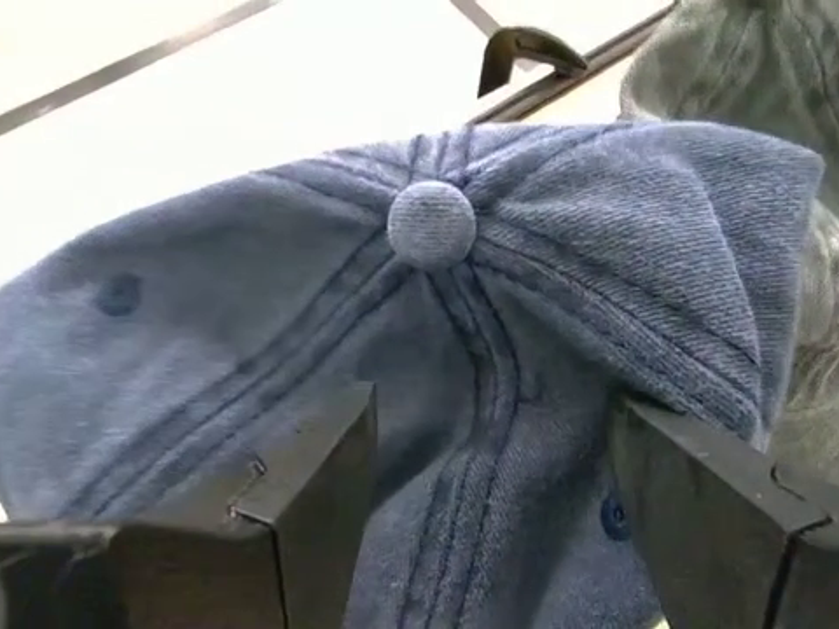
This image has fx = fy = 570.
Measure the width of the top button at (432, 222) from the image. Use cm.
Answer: 1.7cm
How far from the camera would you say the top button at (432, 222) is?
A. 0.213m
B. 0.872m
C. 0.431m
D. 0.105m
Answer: D
